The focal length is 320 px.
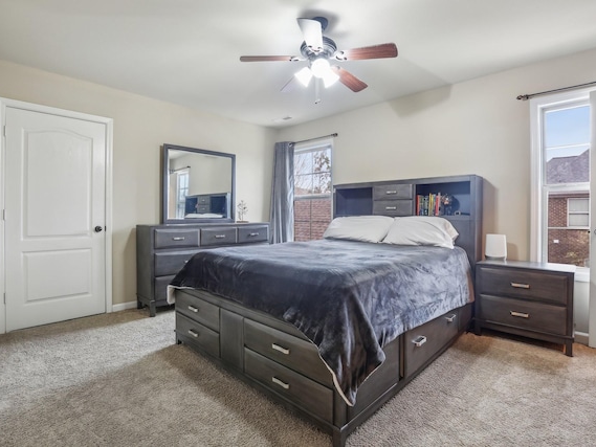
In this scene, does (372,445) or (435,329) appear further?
(435,329)

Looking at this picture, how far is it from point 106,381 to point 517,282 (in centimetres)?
323

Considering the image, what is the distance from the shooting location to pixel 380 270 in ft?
6.21

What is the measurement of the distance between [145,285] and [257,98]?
2556 millimetres

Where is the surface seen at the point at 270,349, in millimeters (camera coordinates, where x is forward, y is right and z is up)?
(1845, -159, -723)

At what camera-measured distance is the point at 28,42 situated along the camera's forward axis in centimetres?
259

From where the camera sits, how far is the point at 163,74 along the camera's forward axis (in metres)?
3.23

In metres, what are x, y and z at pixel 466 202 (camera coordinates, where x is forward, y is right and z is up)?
(3.47, 1.80, 0.22)

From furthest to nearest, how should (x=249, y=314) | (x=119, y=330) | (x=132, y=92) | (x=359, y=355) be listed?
(x=132, y=92), (x=119, y=330), (x=249, y=314), (x=359, y=355)

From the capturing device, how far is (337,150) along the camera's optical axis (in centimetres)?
457

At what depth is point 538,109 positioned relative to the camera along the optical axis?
3.04 metres

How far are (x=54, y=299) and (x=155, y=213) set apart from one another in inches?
53.8

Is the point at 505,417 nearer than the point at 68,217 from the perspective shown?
Yes

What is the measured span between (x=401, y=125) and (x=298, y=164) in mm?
1785

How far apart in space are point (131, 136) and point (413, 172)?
336 cm

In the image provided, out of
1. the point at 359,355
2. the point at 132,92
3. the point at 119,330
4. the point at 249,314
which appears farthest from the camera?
the point at 132,92

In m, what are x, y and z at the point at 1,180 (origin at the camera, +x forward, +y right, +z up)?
(2.89, -2.72, 0.40)

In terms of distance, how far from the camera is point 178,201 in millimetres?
4072

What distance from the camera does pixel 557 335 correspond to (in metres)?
2.56

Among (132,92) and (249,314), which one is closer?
(249,314)

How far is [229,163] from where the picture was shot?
464 centimetres

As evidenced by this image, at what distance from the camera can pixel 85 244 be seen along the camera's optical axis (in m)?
3.41

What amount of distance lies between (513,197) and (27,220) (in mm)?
4739
